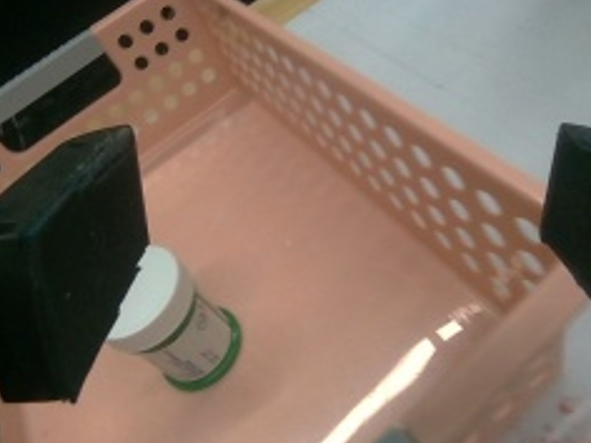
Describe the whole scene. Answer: A salmon-coloured plastic basket with perforated sides fills most of the view, resting near a pale surface. Inside it stands a small cylindrical container with a white top, a printed label and a green base. Two black gripper fingers come in from the left and right edges, and bright light reflects off the basket near the bottom.
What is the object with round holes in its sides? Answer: It is a plastic basket.
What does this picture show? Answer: A robot gripper's dark fingers are held over a pinkish-orange plastic basket with a small white and green container inside.
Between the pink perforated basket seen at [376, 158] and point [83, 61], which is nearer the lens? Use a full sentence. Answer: In this photo, of point [83, 61] and the pink perforated basket seen at [376, 158], the one closer to the camera is the pink perforated basket seen at [376, 158].
